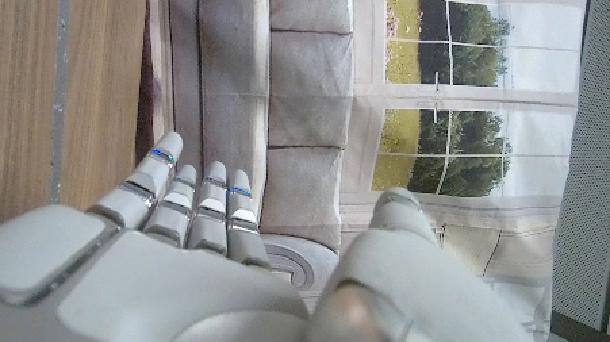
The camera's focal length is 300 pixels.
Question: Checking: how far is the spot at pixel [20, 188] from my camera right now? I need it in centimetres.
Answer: 19 cm

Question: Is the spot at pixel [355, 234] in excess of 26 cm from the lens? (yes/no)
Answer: yes

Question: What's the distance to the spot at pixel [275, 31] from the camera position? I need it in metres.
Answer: 0.51 m

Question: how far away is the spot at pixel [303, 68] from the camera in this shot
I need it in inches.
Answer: 21 in

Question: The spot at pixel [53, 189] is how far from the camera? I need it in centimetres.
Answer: 23 cm

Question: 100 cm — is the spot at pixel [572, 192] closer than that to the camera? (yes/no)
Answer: no

